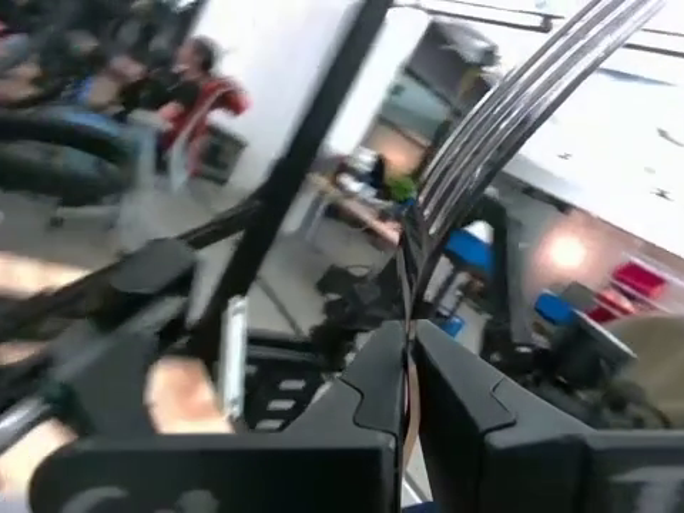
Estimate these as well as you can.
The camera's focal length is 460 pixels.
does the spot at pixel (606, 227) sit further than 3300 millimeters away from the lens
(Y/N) Y
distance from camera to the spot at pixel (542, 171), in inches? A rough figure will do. 179 inches
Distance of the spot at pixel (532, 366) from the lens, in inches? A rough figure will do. 22 inches
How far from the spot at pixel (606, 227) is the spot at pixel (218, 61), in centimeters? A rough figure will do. 376 centimeters
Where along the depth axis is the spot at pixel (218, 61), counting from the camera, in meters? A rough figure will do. 3.53 meters
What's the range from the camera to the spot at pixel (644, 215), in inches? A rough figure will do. 158 inches
